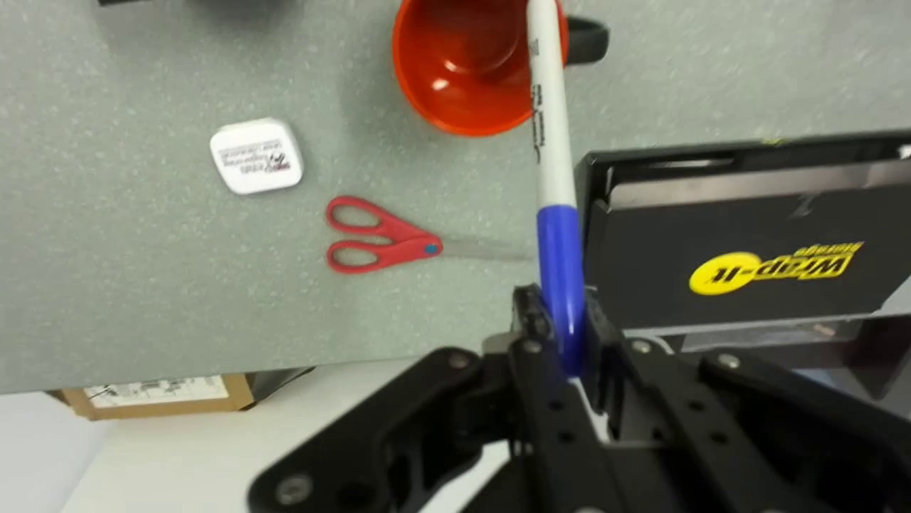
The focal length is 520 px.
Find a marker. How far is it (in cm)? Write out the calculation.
Pixel: (558, 214)
Endpoints: (538, 189), (574, 186)
Apparent size = sqrt((574 - 538)^2 + (189 - 186)^2) = 36 px
Physical size ≈ 1.2 cm
Distance from the camera = focal length * physical size / apparent size = 520 * 1.2 / 36 = 17.3 cm
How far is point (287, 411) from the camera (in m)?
0.77
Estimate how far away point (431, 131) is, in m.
0.38
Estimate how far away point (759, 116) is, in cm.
36.6
